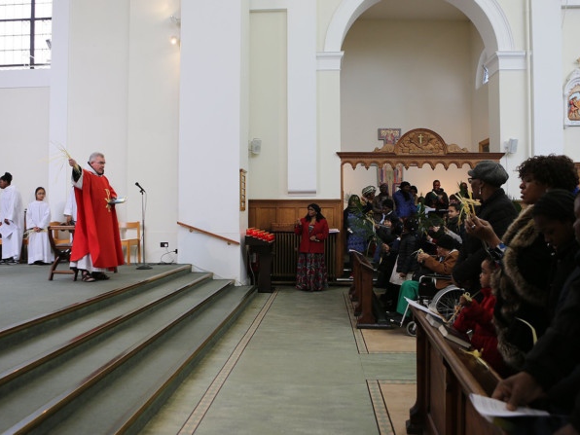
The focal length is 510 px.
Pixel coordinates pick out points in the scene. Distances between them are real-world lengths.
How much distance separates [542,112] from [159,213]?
8496 mm

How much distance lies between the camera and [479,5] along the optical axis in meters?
11.3

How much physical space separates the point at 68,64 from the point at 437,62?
1088cm

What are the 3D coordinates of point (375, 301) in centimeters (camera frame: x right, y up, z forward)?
(125, -123, 753)

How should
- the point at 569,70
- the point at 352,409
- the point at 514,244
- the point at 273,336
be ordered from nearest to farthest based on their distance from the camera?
the point at 514,244
the point at 352,409
the point at 273,336
the point at 569,70

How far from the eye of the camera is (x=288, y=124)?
439 inches

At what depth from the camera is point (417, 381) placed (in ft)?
11.8

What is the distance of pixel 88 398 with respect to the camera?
11.6ft

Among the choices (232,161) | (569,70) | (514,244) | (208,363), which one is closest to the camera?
(514,244)

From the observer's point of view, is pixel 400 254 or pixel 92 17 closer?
pixel 400 254

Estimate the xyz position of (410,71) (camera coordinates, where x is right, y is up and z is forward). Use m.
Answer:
(3.79, 4.61, 16.17)

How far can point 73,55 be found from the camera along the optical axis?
35.6 feet

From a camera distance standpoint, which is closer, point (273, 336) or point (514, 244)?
point (514, 244)

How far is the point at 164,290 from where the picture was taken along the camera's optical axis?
275 inches

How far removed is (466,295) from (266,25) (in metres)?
9.55

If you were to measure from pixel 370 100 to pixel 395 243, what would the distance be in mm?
9625

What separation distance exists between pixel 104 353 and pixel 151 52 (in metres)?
8.05

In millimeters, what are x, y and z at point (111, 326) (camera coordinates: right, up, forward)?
(-1687, -1029, 4830)

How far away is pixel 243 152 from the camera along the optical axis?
10.0 m

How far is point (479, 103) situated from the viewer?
15.3 m

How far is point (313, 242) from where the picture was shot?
9.91 meters

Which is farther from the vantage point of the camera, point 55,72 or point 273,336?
point 55,72

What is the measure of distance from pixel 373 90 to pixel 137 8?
26.3 ft
